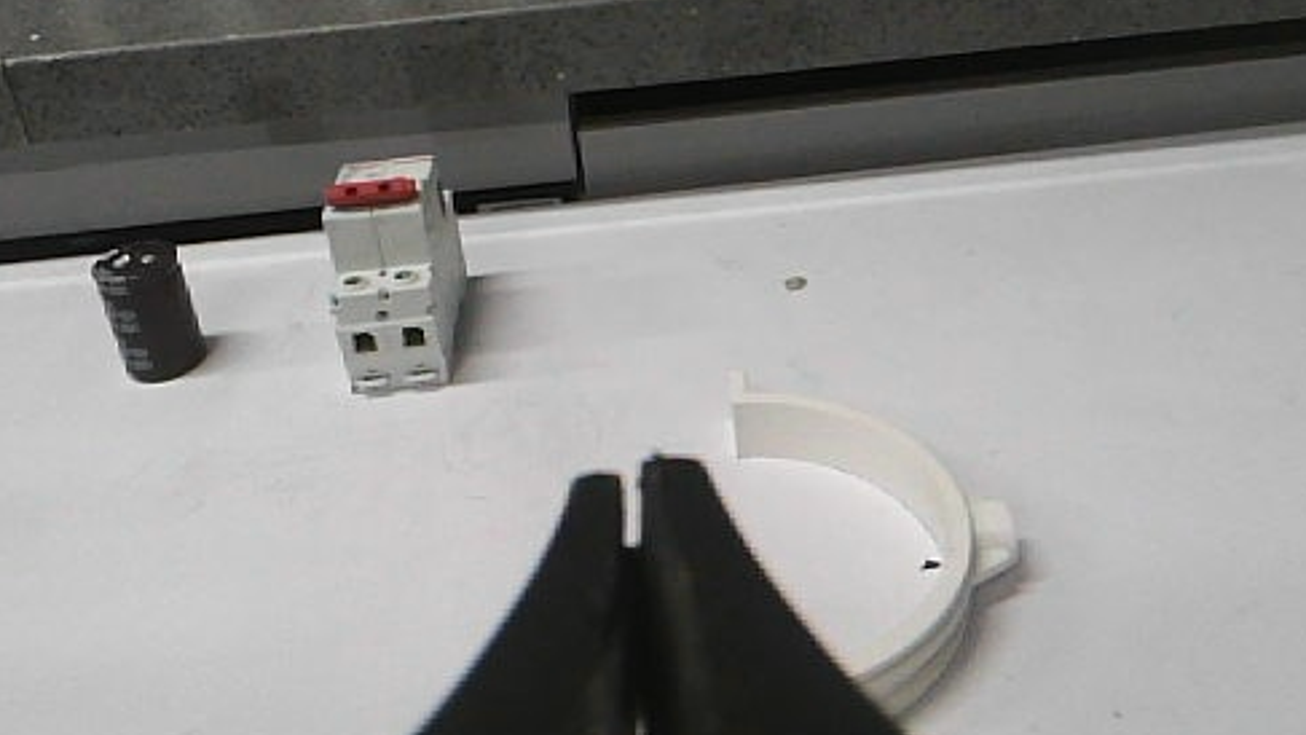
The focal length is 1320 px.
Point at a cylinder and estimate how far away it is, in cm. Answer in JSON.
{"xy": [148, 312], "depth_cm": 48.9}
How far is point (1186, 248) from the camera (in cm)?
50.6
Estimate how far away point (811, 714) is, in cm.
7.5
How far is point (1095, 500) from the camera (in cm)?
38.7
